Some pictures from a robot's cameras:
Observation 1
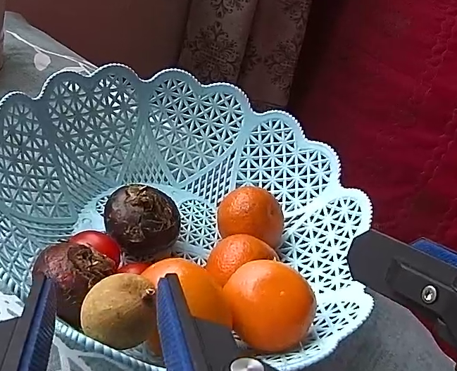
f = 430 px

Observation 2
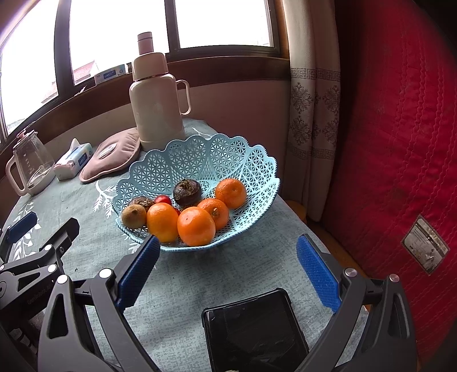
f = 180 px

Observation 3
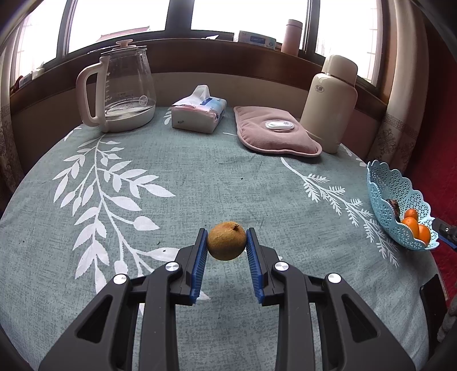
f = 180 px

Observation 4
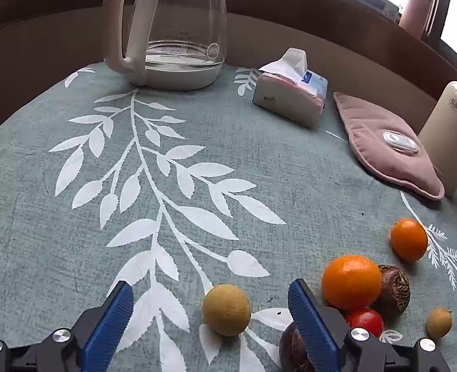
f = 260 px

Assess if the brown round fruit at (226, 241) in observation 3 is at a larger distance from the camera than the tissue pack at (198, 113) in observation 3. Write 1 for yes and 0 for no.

0

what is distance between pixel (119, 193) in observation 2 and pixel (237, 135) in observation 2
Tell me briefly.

Straight line: 65.5 centimetres.

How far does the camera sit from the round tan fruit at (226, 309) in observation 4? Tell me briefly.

Around 11.7 centimetres.

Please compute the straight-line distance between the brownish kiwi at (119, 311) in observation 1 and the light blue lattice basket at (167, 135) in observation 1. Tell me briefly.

It's about 17.8 centimetres.

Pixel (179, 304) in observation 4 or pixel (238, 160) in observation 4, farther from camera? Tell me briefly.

Looks like pixel (238, 160) in observation 4.

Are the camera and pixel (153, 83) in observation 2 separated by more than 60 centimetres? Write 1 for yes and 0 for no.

0

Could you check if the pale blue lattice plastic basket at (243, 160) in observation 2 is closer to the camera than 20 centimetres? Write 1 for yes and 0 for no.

0

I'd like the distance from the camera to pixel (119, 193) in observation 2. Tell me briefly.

Its depth is about 20.6 centimetres.

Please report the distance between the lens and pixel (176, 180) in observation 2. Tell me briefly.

It's 28.7 centimetres away.

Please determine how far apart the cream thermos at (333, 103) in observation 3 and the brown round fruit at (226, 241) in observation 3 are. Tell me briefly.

Close to 38.5 centimetres.

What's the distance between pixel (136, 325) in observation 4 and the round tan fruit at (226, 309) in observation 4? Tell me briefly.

That's roughly 5.0 centimetres.

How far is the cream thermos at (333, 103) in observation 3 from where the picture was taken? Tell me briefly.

I'd estimate 30.8 centimetres.

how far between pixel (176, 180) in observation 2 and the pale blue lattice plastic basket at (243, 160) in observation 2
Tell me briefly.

Around 11.5 centimetres.

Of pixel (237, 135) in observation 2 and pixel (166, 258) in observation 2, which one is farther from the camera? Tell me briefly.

Probably pixel (237, 135) in observation 2.

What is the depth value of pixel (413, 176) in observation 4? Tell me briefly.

The depth is 27.2 centimetres.

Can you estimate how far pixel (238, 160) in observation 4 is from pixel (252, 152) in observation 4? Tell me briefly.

Estimated: 2.1 centimetres.

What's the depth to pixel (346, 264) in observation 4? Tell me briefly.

14.2 centimetres from the camera.

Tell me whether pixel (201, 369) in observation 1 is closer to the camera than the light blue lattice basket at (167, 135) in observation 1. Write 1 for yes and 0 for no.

1

